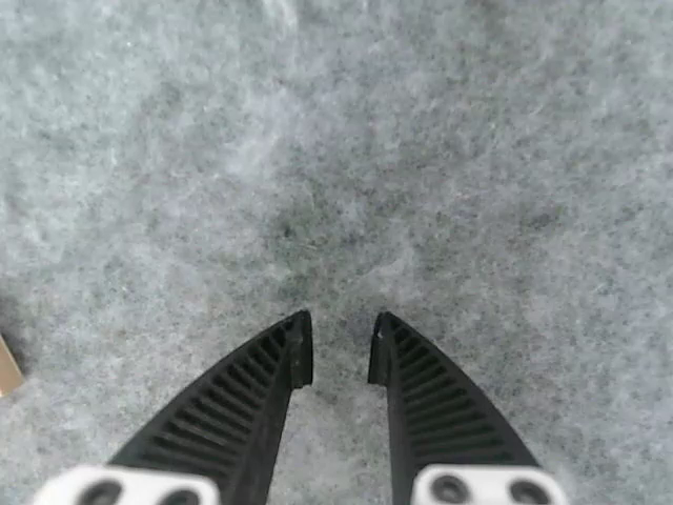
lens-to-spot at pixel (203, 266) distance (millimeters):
130
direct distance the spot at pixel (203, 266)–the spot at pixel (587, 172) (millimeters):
104
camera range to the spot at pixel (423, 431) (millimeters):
88
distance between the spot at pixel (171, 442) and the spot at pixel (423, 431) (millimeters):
44
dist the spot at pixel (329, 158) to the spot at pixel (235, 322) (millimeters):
52
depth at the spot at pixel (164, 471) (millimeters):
75
